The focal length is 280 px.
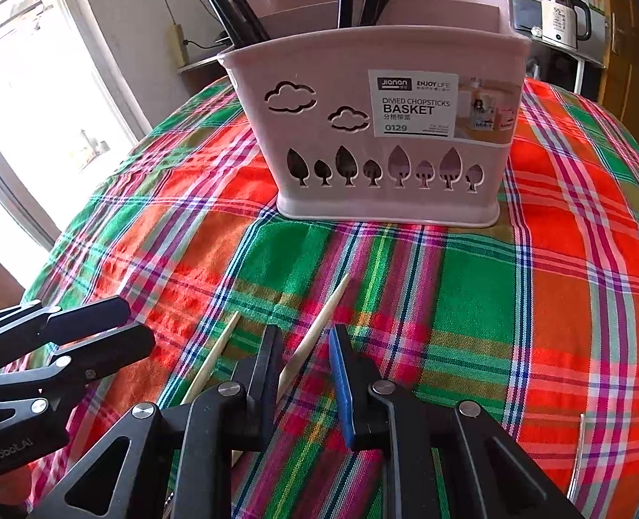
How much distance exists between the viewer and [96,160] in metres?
2.592

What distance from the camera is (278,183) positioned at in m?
0.170

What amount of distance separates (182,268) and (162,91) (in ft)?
4.321

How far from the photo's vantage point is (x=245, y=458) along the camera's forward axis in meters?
0.100

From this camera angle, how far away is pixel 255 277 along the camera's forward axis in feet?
0.508

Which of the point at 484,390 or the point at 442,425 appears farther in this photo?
the point at 484,390

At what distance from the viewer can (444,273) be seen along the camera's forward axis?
135 mm

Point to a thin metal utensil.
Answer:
(579, 451)

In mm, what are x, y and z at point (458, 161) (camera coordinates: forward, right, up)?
(125, 71, 49)

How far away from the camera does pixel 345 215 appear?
17.0 centimetres

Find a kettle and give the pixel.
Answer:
(563, 14)

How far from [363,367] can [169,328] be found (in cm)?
11.7

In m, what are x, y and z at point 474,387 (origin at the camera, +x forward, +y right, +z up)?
(0.100, 0.067, -0.054)

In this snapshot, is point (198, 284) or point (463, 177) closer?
point (463, 177)

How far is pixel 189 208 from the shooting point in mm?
206

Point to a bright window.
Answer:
[5, 92]

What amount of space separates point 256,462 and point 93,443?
0.114 metres

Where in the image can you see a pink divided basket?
(397, 138)

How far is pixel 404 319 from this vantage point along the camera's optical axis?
0.412ft

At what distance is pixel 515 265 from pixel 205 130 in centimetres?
34.2

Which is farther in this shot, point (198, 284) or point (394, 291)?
point (198, 284)
